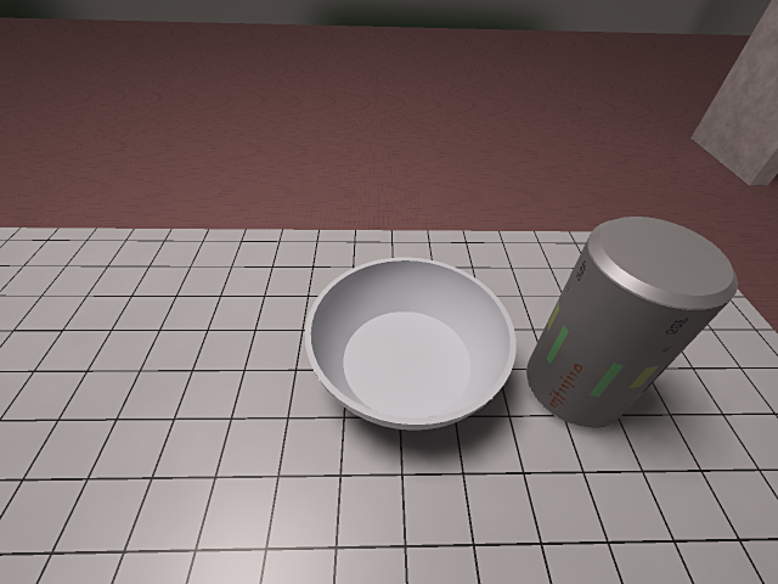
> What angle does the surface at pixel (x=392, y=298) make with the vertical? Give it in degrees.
33
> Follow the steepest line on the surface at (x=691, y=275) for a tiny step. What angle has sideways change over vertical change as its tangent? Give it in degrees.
90
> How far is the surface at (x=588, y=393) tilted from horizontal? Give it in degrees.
90
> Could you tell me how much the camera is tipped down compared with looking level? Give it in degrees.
46
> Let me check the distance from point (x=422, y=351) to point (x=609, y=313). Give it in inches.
5
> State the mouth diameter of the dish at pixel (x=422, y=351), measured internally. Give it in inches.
5
